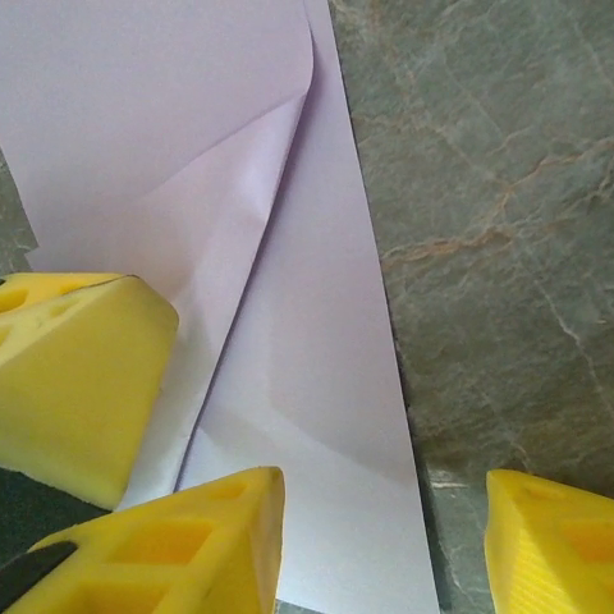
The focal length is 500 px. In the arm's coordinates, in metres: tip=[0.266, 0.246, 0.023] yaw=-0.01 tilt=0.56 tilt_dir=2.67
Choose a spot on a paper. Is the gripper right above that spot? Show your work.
Paper: at (145, 118)
Where the gripper would land: (404, 470)
Gap right in the image ≈ -0.065 m
Gap up in the image ≈ 0.071 m
Image right, in the arm's axes = (cos(yaw), sin(yaw)) = (cos(-0.01), sin(-0.01)) = (1.000, -0.010)
Image up, in the arm's axes = (-sin(yaw), cos(yaw)) = (0.010, 1.000)
Move = gap right · image right + gap up · image up = -0.065 · (1.000, -0.010) + 0.071 · (0.010, 1.000) = (-0.064, 0.072) m
Goal = tip + move = (0.266, 0.246) + (-0.064, 0.072) = (0.202, 0.318) m
Distance to move = √((-0.064)² + 0.072²) = 0.096 m
Lined up (within 0.02 m)? 0.096 ≥ 0.02, so no
